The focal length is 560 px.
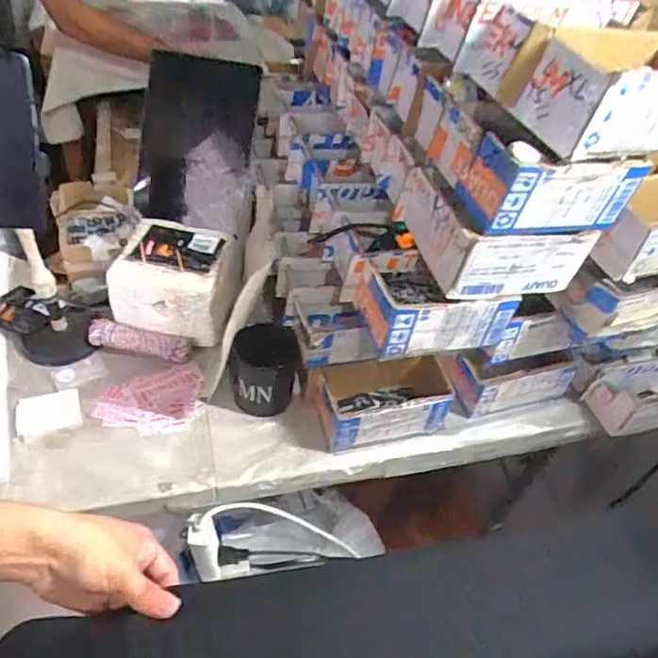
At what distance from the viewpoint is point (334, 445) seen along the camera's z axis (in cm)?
69.7

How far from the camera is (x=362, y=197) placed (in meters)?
0.723

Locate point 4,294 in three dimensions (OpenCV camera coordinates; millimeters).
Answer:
(-492, -52, 854)

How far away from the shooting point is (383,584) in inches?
18.41

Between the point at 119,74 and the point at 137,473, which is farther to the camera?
the point at 119,74

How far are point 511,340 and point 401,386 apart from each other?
0.165 metres

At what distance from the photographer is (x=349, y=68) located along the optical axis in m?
0.724

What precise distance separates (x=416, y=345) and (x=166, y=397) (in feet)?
1.153

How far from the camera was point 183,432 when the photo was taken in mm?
717

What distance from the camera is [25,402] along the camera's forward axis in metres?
0.721

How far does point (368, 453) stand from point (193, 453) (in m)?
0.219

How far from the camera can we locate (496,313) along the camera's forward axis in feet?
1.986

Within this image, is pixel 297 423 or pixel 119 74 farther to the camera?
pixel 119 74

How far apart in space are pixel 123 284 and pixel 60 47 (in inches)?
39.52

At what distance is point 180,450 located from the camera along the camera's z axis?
699mm

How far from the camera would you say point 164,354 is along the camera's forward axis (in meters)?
0.785

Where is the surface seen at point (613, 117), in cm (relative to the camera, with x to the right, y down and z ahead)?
(23.0, -17.1, 45.6)

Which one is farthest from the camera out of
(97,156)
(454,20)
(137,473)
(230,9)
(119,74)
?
(230,9)

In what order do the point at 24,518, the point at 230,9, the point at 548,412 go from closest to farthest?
the point at 24,518
the point at 548,412
the point at 230,9

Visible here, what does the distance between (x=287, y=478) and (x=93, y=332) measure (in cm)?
34.8

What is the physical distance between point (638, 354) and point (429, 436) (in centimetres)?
33.0

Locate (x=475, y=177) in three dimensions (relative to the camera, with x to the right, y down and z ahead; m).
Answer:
(0.139, -0.144, 0.536)

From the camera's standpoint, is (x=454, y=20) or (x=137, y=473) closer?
(x=454, y=20)
